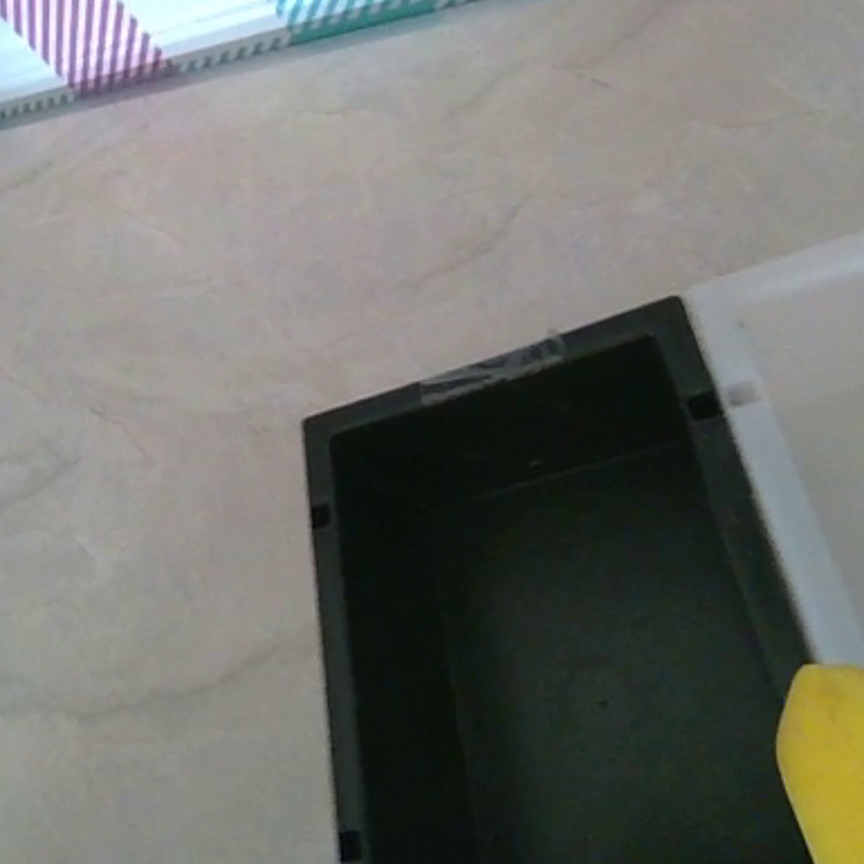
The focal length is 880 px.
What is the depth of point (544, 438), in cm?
28.7
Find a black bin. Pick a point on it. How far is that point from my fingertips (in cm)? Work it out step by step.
Where the fingertips would meet: at (340, 717), depth ≈ 9.3 cm
Black bin: at (564, 645), depth ≈ 28.9 cm
Ahead = object depth - fingertip depth = 28.9 - 9.3 = 19.6 cm
Right of the fingertips ≈ 7.7 cm
Down from the fingertips ≈ 5.1 cm
Distance = √(ahead² + right² + down²) = √(19.6² + 7.7² + 5.1²) = 21.7 cm
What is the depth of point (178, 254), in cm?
46.4
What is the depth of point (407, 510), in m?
0.317
